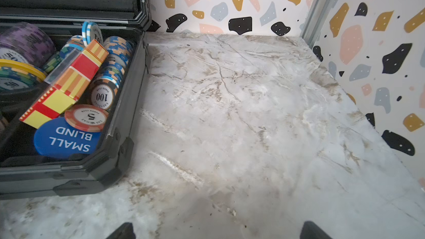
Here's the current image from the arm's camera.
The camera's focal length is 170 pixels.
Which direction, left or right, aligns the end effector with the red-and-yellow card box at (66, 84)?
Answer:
Left, no doubt.
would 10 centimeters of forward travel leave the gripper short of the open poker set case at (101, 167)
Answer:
nope
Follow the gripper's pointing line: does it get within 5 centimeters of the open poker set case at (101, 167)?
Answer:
nope
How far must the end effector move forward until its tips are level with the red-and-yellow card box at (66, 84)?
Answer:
Something like 9.4 centimeters.
